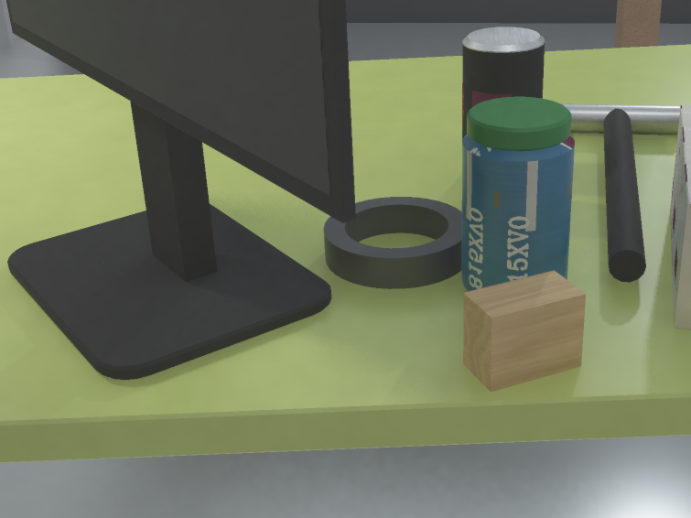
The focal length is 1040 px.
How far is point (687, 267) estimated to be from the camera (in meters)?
0.634

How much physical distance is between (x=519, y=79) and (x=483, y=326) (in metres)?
0.301

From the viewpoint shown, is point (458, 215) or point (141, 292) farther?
point (458, 215)

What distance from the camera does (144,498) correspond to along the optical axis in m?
1.595

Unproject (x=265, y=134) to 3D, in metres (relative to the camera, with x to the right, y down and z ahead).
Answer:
(-0.041, -0.064, 0.533)

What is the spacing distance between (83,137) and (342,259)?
422mm

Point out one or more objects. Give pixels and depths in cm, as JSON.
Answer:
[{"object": "hammer", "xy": [623, 174], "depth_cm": 81.9}, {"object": "block", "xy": [523, 329], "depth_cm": 59.2}, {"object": "monitor", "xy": [231, 99], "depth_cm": 55.5}]

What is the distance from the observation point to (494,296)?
60.2cm

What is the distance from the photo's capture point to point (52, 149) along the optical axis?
101.1 centimetres

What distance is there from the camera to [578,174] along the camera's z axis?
2.919 feet

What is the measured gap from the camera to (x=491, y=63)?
2.693 ft

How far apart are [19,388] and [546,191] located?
1.136ft

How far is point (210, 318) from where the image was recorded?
2.217 feet

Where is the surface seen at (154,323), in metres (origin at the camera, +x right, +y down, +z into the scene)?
(-0.124, 0.042, 0.673)

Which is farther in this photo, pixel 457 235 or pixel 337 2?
pixel 457 235

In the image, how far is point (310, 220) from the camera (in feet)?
2.728

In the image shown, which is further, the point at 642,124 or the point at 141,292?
the point at 642,124

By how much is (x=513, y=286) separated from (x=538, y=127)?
10.0cm
